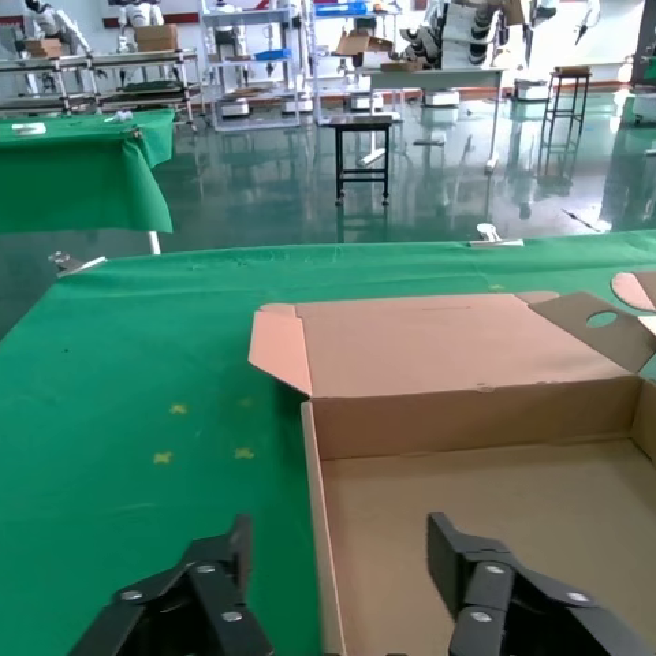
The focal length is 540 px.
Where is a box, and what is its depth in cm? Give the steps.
Location: (156, 37)
Edge pixels: (136, 39), (176, 36)
Size in the image = sqrt((176 - 136)^2 + (39 - 36)^2) = 40 px
True size ≈ 33.7 cm
Depth = focal length * true size / size in the image = 540 * 33.7 / 40 = 454.9 cm
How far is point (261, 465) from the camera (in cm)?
39.7
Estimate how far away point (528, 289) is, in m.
0.646
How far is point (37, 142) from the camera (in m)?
1.470
